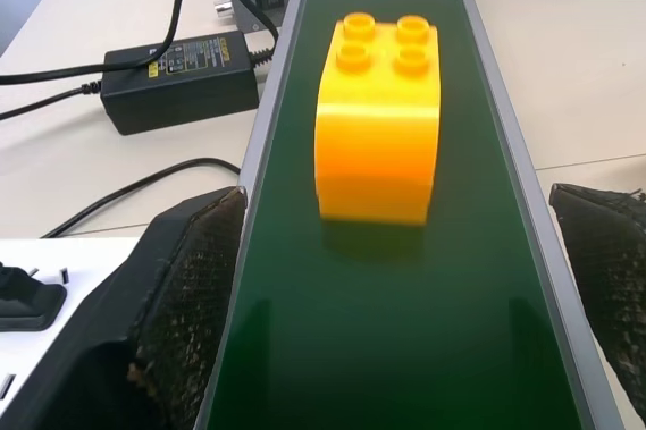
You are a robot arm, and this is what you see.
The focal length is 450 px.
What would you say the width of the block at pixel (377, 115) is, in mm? 30 mm
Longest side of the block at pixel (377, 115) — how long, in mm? 61 mm
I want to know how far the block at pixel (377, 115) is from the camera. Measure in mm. 114 mm
